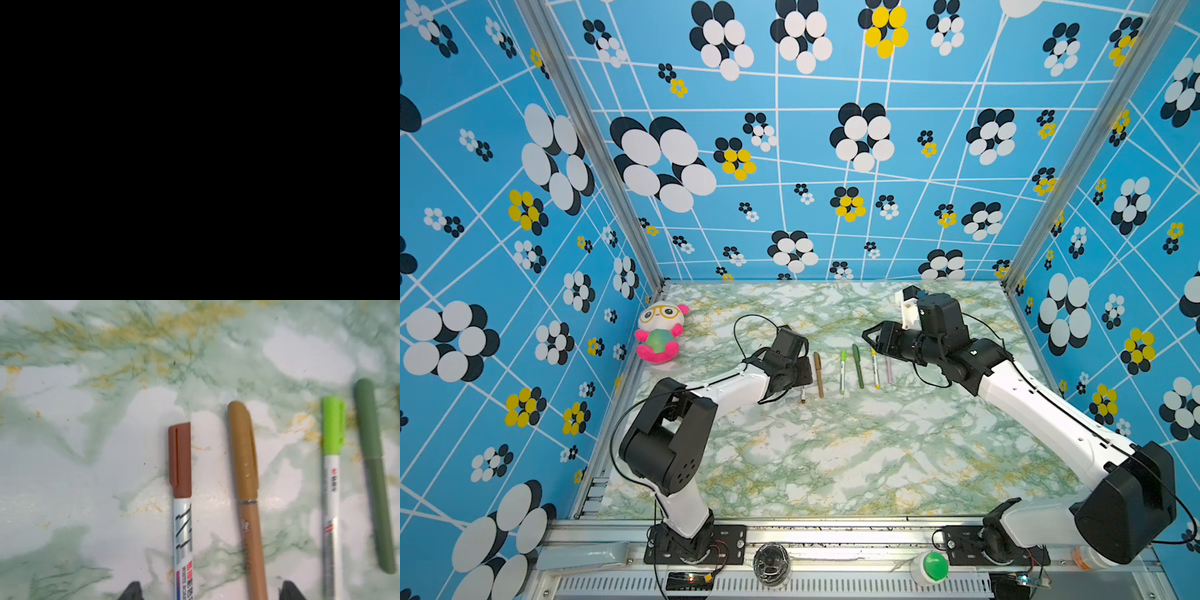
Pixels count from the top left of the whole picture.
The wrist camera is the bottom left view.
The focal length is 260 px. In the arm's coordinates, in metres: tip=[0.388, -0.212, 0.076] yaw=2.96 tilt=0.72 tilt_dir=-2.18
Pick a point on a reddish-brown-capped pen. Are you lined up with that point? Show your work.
Reddish-brown-capped pen: at (182, 551)
Going straight down, the gripper lands at: (169, 557)
Gap right in the picture ≈ 0.008 m
Gap up in the picture ≈ 0.002 m
Picture right, in the arm's axes = (cos(yaw), sin(yaw)) = (cos(2.96), sin(2.96)) = (-0.984, 0.181)
Picture up, in the arm's axes = (-sin(yaw), cos(yaw)) = (-0.181, -0.984)
Move = gap right · picture right + gap up · picture up = 0.008 · (-0.984, 0.181) + 0.002 · (-0.181, -0.984) = (-0.008, -0.001) m
Target = tip + move = (0.388, -0.212) + (-0.008, -0.001) = (0.380, -0.213) m
Distance to move = √((-0.008)² + (-0.001)²) = 0.008 m
Lined up (within 0.02 m)? 0.008 < 0.02, so yes
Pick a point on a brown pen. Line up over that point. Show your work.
Brown pen: at (251, 526)
Going straight down, the gripper lands at: (169, 557)
Gap right in the picture ≈ 0.047 m
Gap up in the picture ≈ 0.016 m
Picture right, in the arm's axes = (cos(yaw), sin(yaw)) = (cos(2.96), sin(2.96)) = (-0.984, 0.181)
Picture up, in the arm's axes = (-sin(yaw), cos(yaw)) = (-0.181, -0.984)
Move = gap right · picture right + gap up · picture up = 0.047 · (-0.984, 0.181) + 0.016 · (-0.181, -0.984) = (-0.049, -0.007) m
Target = tip + move = (0.388, -0.212) + (-0.049, -0.007) = (0.339, -0.219) m
Distance to move = √((-0.049)² + (-0.007)²) = 0.049 m
Lined up before moving (within 0.02 m)? 0.049 ≥ 0.02, so no
